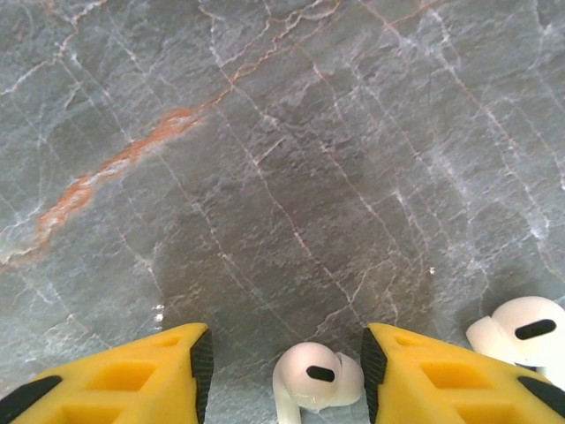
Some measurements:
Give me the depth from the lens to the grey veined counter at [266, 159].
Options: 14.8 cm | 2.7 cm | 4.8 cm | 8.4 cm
8.4 cm
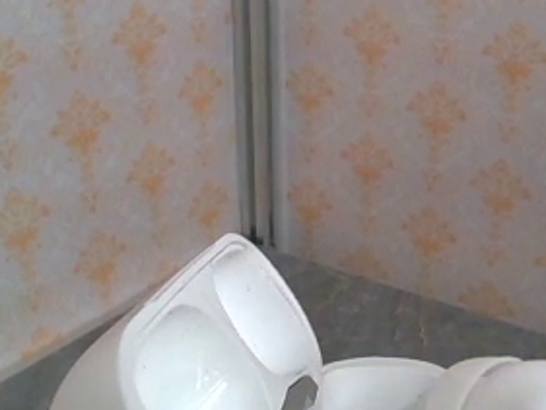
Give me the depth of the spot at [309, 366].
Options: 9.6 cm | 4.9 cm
9.6 cm
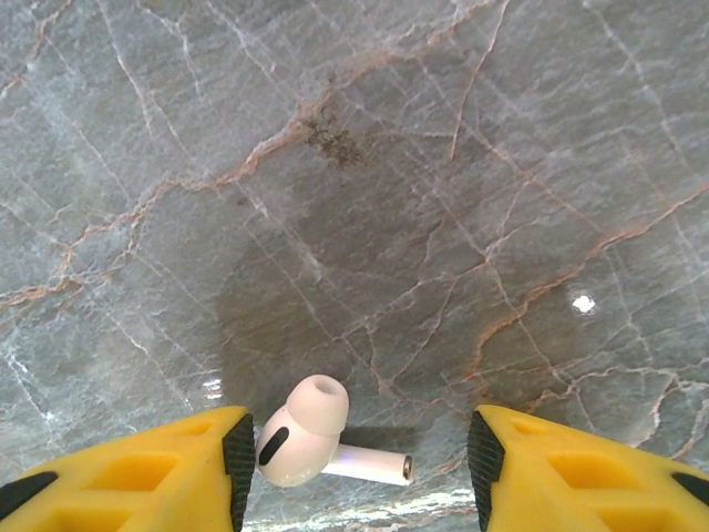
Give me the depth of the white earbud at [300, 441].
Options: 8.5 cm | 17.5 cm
8.5 cm
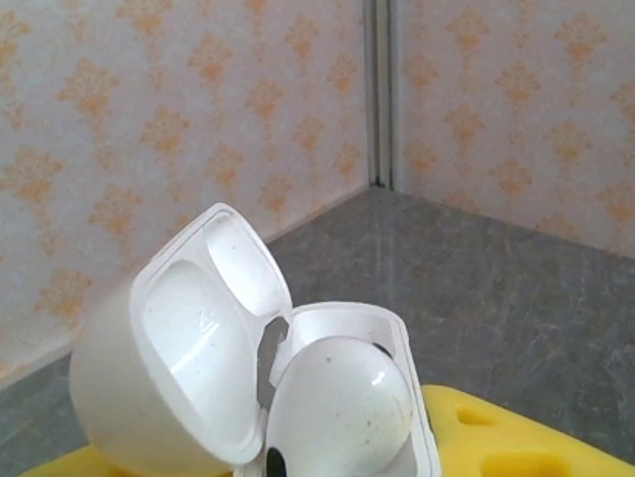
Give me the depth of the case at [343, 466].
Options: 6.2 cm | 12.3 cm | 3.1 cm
6.2 cm
